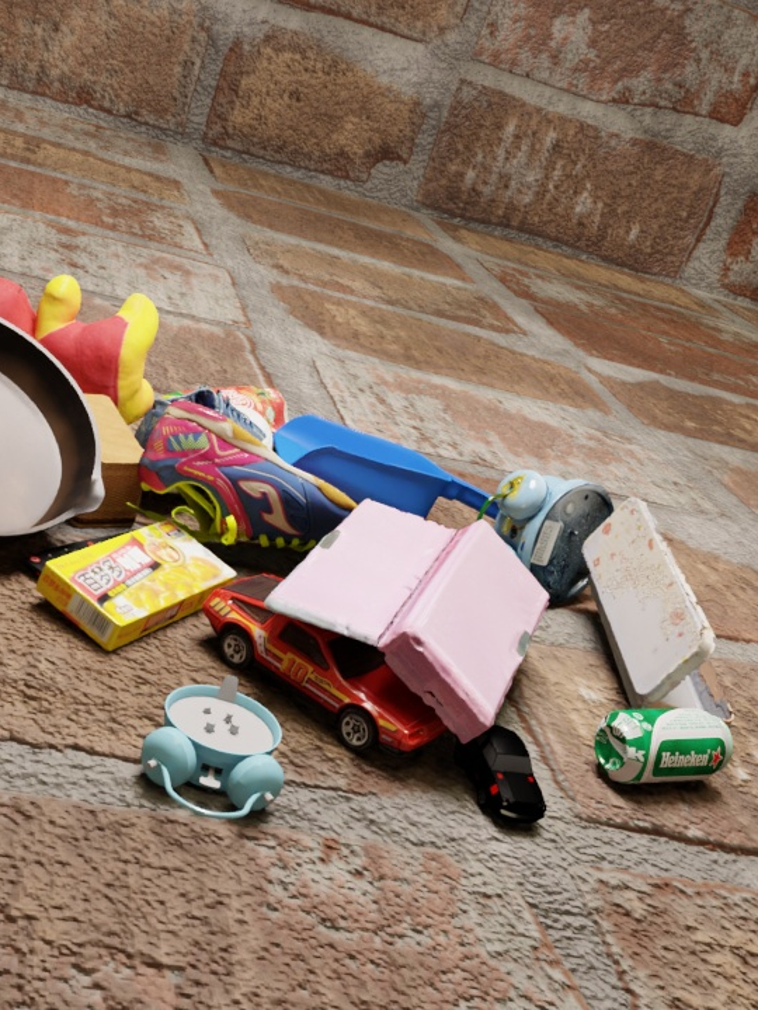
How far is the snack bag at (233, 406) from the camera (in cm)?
132.8
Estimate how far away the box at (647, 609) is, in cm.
108.2
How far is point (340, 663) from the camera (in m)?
0.88
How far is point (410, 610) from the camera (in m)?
0.91
